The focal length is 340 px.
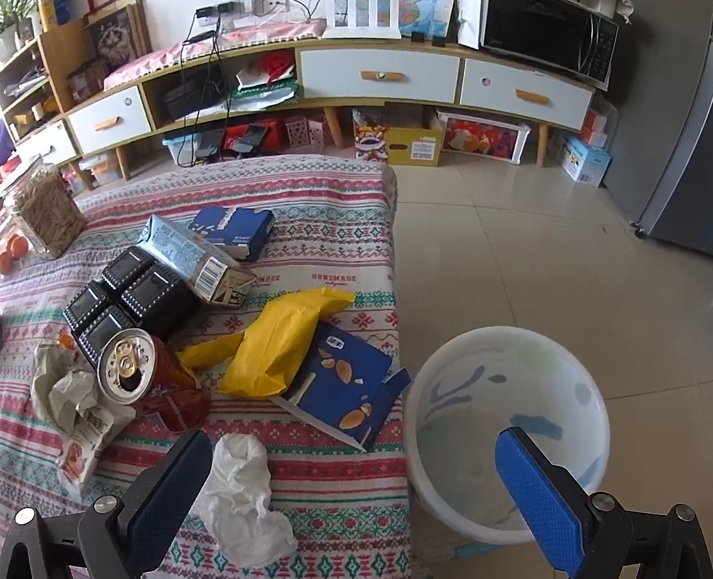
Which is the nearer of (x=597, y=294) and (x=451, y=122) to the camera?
(x=597, y=294)

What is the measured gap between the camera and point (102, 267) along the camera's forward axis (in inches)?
13.34

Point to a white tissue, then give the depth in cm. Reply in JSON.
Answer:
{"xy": [244, 503], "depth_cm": 16.7}

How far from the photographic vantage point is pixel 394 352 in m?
0.267

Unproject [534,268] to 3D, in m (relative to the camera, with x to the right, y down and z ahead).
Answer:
(0.438, -0.062, 0.762)

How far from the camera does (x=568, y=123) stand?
921mm

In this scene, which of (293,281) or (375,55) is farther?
(375,55)

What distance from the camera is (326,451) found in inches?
8.49

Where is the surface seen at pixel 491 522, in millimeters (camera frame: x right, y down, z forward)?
(150, 248, 286)

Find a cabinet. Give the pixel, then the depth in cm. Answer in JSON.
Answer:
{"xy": [380, 76], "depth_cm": 87.5}

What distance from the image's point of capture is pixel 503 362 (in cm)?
31.4

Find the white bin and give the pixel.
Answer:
(506, 420)

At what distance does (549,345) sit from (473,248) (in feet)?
1.838

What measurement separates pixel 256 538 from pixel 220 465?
0.174 feet

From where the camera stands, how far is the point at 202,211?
351 millimetres

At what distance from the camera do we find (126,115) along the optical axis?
88.0 cm

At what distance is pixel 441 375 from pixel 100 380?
273 millimetres

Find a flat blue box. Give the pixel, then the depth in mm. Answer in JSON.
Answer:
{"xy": [344, 387], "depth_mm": 224}

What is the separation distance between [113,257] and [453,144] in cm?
108.8

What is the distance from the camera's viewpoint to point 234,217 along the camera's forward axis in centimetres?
33.8

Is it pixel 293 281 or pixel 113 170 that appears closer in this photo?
pixel 293 281
